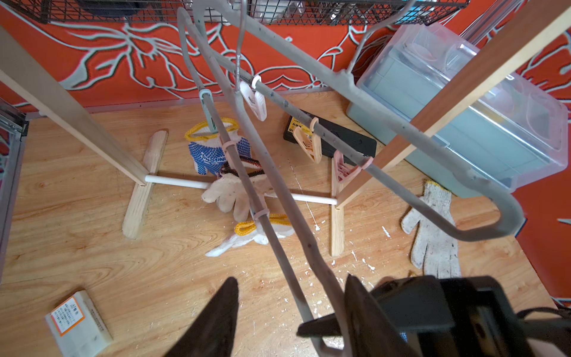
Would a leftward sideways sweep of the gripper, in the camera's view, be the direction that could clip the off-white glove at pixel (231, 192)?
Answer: Yes
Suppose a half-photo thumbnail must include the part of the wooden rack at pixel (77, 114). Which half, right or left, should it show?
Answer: Left
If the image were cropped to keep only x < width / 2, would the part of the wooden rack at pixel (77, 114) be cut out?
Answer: No
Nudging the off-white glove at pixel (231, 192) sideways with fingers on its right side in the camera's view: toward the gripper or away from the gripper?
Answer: Away from the gripper
